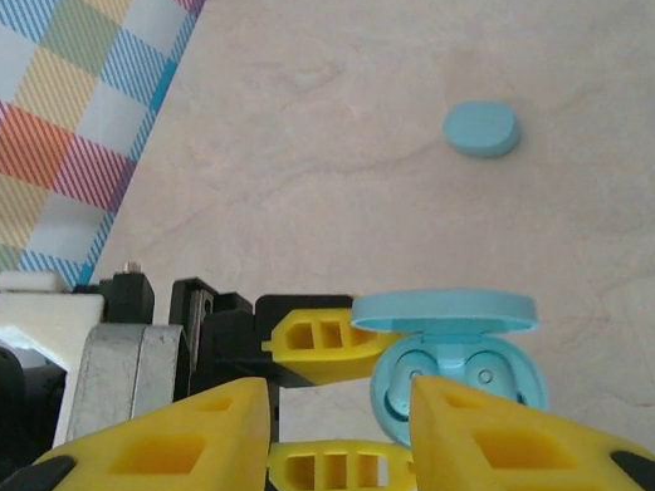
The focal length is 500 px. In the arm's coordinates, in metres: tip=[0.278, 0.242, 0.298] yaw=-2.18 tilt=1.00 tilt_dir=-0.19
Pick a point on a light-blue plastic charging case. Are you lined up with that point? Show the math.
Light-blue plastic charging case: pixel (490, 372)
Going straight down, the gripper lands at: (579, 424)
Offset right in the image ≈ 0.006 m (measured in the arm's xy plane; from this camera angle, the point appears left of the landing spot)
Offset up in the image ≈ 0.013 m
Image right, in the arm's axes = (cos(yaw), sin(yaw)) = (cos(-2.18), sin(-2.18)) = (-0.572, -0.820)
Image up, in the arm's axes = (-sin(yaw), cos(yaw)) = (0.820, -0.572)
Move = offset right · image right + offset up · image up = 0.006 · (-0.572, -0.820) + 0.013 · (0.820, -0.572) = (0.007, -0.012) m
New position = tip + move = (0.278, 0.242) + (0.007, -0.012) = (0.285, 0.230) m
Distance to move = √(0.007² + (-0.012)²) = 0.014 m
Lined up (within 0.02 m)? 0.014 < 0.02, so yes
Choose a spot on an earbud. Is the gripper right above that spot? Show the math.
Earbud: pixel (415, 364)
Going straight down, the gripper lands at: (579, 424)
Offset right in the image ≈ -0.019 m
Offset up in the image ≈ 0.017 m
Image right, in the arm's axes = (cos(yaw), sin(yaw)) = (cos(-2.18), sin(-2.18)) = (-0.572, -0.820)
Image up, in the arm's axes = (-sin(yaw), cos(yaw)) = (0.820, -0.572)
Move = offset right · image right + offset up · image up = -0.019 · (-0.572, -0.820) + 0.017 · (0.820, -0.572) = (0.025, 0.006) m
New position = tip + move = (0.278, 0.242) + (0.025, 0.006) = (0.303, 0.248) m
Distance to move = √(0.025² + 0.006²) = 0.026 m
Lined up (within 0.02 m)? 0.026 ≥ 0.02, so no
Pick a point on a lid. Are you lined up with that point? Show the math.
Lid: pixel (463, 312)
Going straight down, the gripper lands at: (579, 424)
Offset right in the image ≈ 0.008 m (measured in the arm's xy plane; from this camera angle, the point appears left of the landing spot)
Offset up in the image ≈ 0.027 m
Image right, in the arm's axes = (cos(yaw), sin(yaw)) = (cos(-2.18), sin(-2.18)) = (-0.572, -0.820)
Image up, in the arm's axes = (-sin(yaw), cos(yaw)) = (0.820, -0.572)
Move = offset right · image right + offset up · image up = 0.008 · (-0.572, -0.820) + 0.027 · (0.820, -0.572) = (0.018, -0.022) m
New position = tip + move = (0.278, 0.242) + (0.018, -0.022) = (0.296, 0.220) m
Distance to move = √(0.018² + (-0.022)²) = 0.028 m
Lined up (within 0.02 m)? 0.028 ≥ 0.02, so no
